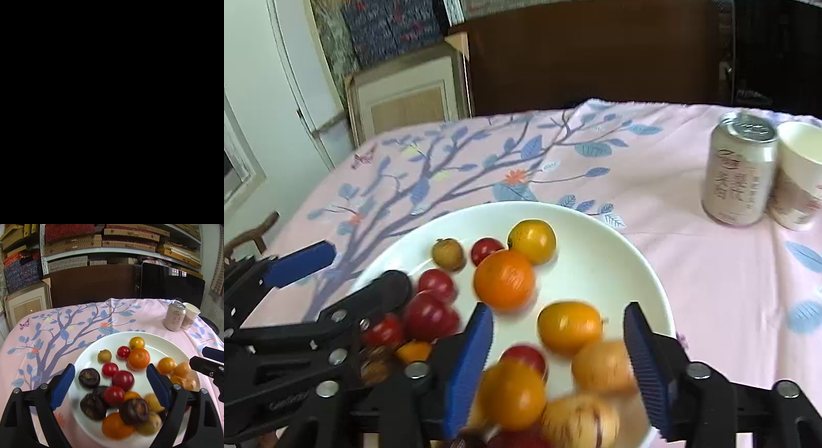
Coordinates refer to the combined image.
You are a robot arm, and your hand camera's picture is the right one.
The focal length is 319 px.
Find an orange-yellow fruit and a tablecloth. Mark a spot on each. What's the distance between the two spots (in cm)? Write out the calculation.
Orange-yellow fruit: pixel (569, 327), depth ≈ 18.4 cm
Tablecloth: pixel (764, 301), depth ≈ 20.3 cm
Difference across the image ≈ 15.1 cm
Depth difference = 20.3 − 18.4 = 1.9 cm
Straight-line distance = √(difference across the image² + depth difference²) = √(15.1² + 1.9²) = 15.2 cm
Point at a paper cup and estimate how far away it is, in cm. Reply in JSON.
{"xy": [808, 175], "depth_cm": 19.8}
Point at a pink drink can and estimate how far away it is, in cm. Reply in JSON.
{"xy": [738, 175], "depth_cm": 22.7}
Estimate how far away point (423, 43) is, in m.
1.04
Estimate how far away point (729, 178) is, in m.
0.23
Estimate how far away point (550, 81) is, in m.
0.97
